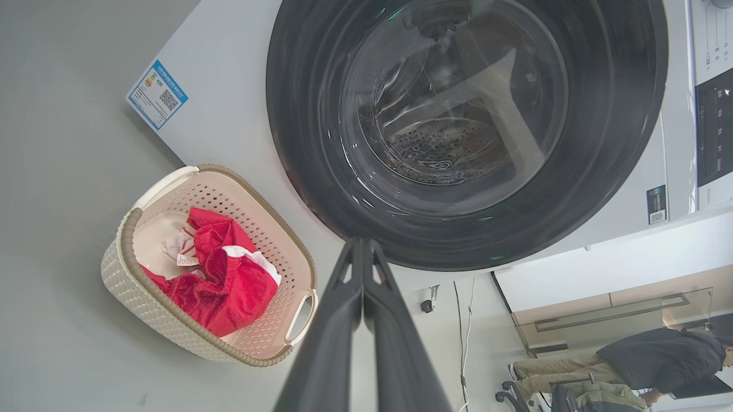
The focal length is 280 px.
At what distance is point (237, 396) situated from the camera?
448 millimetres

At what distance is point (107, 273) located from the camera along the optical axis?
0.305 meters

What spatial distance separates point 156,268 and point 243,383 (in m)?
0.239

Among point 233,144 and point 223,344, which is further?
point 233,144

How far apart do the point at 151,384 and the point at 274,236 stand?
0.257m

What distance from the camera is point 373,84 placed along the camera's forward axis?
1.261ft

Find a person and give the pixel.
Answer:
[658, 357]

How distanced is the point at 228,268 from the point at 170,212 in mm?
153

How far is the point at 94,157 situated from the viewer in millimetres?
399

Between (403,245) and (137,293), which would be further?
(403,245)

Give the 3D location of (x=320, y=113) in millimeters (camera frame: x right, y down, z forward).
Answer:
(-63, -126, 374)

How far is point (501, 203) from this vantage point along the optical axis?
1.309 feet

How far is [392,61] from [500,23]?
0.436 ft

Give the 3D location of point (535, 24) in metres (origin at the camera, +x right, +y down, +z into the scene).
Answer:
(0.192, -0.209, 0.306)

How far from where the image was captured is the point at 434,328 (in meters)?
1.289

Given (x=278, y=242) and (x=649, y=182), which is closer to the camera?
(x=649, y=182)

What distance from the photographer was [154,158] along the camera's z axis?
1.554 feet

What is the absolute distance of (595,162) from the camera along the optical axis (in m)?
0.328
